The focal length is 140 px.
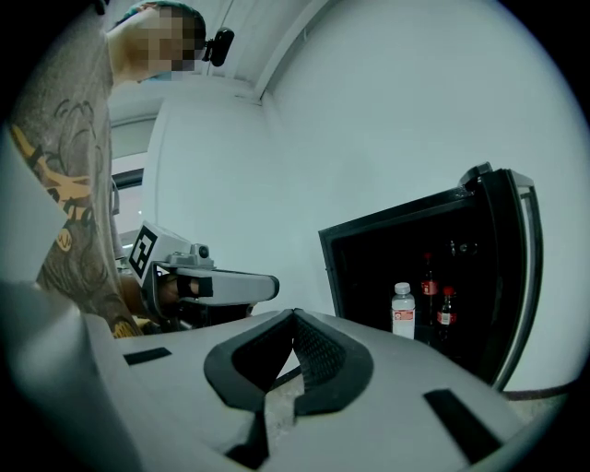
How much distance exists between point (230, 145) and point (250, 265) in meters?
0.952

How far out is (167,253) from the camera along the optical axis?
133mm

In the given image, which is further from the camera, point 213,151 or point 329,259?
point 213,151

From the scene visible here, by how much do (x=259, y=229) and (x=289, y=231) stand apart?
0.725 feet

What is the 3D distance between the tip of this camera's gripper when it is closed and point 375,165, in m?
0.723

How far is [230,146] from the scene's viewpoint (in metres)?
0.935

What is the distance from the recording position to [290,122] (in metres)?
0.981

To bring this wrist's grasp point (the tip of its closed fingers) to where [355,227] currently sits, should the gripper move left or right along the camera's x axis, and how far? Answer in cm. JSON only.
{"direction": "right", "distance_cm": 14.2}

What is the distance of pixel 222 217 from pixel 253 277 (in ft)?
2.661

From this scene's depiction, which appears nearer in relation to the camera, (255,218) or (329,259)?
(329,259)

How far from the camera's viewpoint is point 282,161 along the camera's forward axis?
112.1 centimetres

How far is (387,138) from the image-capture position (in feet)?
1.609

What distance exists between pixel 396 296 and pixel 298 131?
3.914ft

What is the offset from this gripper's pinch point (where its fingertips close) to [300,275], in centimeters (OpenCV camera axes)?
(4.9, 22.0, 87.6)

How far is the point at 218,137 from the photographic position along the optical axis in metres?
0.897

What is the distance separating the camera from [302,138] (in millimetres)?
913

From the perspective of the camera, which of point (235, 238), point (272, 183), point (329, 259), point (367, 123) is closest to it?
point (329, 259)

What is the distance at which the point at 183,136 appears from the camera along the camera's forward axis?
75.9 centimetres

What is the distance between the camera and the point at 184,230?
688mm

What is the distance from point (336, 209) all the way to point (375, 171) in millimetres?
298

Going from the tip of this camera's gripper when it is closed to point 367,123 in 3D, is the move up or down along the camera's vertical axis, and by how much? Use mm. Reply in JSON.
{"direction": "up", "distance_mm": 627}

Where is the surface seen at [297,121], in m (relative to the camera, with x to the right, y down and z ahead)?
(0.017, -0.927, 0.924)

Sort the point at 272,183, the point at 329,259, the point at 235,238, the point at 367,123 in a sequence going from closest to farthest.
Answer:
the point at 329,259 < the point at 367,123 < the point at 235,238 < the point at 272,183

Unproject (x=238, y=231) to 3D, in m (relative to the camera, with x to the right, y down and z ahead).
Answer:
(-0.358, -0.034, 0.841)

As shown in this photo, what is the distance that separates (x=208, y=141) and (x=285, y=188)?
2.380ft

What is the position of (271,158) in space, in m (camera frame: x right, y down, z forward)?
(-0.204, -0.685, 1.102)

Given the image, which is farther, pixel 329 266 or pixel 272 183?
pixel 272 183
